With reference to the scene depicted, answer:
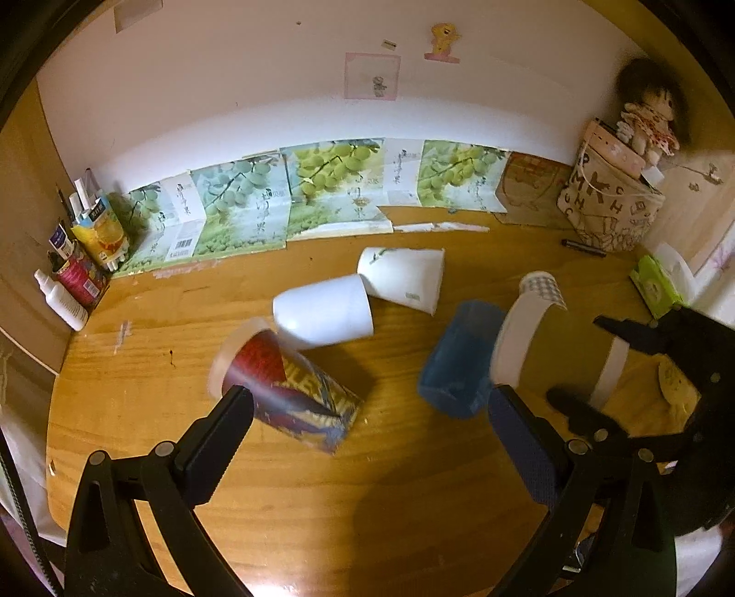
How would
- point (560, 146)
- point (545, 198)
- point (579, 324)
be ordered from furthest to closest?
point (545, 198)
point (560, 146)
point (579, 324)

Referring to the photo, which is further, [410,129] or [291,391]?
[410,129]

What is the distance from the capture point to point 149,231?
40.2 centimetres

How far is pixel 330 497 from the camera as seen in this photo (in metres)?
0.206

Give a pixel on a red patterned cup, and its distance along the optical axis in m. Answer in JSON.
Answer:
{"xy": [285, 391], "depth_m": 0.195}

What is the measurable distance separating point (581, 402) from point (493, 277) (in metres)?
0.259

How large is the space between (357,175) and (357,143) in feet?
0.188

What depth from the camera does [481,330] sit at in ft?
0.787

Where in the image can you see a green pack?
(655, 285)

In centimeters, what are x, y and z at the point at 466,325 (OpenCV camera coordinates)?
(8.9, 1.8, 24.6)

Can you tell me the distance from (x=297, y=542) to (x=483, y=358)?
0.776 feet

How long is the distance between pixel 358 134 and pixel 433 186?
0.161m

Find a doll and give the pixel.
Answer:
(649, 126)

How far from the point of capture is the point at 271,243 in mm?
376

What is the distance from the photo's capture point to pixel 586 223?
396 millimetres

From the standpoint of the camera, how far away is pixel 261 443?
23.0 centimetres

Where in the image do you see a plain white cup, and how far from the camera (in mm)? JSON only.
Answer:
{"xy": [322, 312], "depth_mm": 255}

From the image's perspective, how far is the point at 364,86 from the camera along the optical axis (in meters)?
0.289

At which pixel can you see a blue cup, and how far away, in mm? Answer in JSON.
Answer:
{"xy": [460, 358], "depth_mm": 229}

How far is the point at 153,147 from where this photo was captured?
28.3cm

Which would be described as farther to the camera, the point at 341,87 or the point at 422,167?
the point at 422,167

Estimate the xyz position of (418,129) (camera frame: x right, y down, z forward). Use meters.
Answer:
(0.074, -0.260, 0.351)
